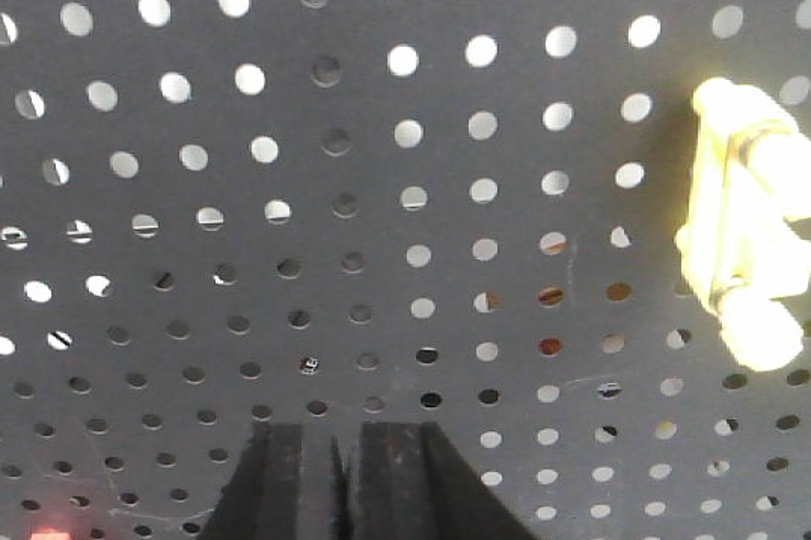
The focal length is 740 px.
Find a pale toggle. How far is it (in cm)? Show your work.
Position in the image: (754, 228)
Endpoints: (735, 360), (767, 93)
Span in pixels = √((767 − 735)² + (360 − 93)²) = 269 px
Real span ≈ 5.3 cm
Depth = focal length × real span / span in pixels = 740 × 5.3 / 269 = 14.6 cm
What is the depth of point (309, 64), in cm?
15.3
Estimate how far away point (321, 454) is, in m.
0.10
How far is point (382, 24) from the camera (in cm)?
14.9
